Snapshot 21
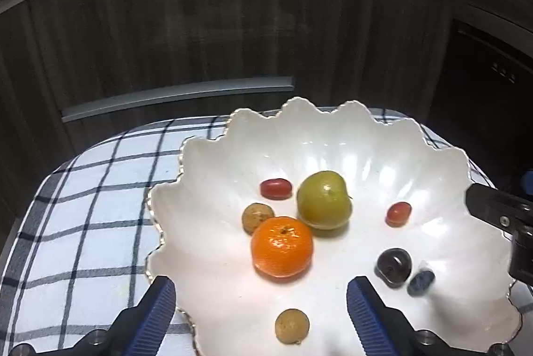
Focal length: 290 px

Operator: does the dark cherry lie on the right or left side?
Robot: Right
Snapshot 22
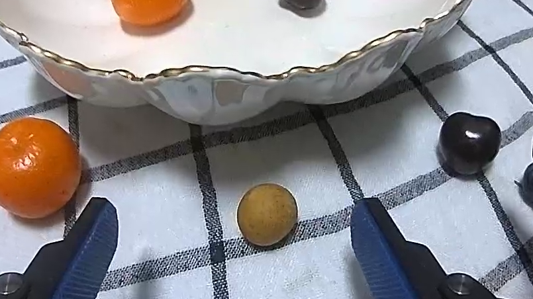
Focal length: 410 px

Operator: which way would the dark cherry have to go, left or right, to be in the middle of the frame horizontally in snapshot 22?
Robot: Left
